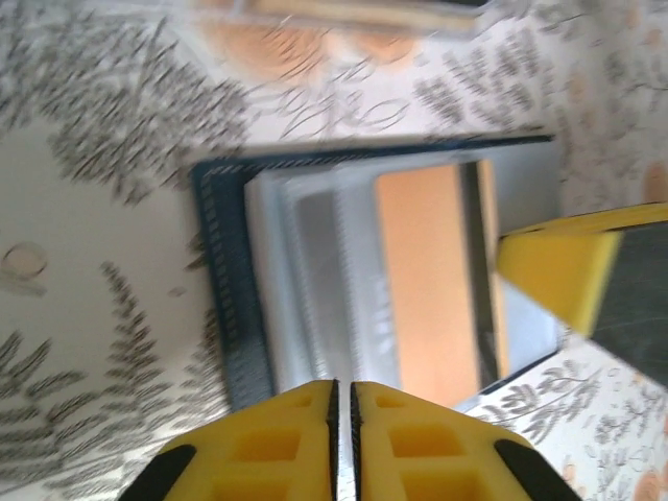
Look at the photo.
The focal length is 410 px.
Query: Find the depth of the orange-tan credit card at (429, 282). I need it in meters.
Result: The orange-tan credit card at (429, 282) sits about 0.136 m away.
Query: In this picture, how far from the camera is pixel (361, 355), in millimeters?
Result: I'd say 124 mm.
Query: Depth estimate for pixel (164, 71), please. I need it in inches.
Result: Depth: 4.0 in.
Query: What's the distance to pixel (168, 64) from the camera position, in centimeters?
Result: The camera is 10.3 cm from pixel (168, 64).
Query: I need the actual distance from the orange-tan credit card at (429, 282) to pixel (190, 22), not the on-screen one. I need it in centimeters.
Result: Roughly 10.3 cm.
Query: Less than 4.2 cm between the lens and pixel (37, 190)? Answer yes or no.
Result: no
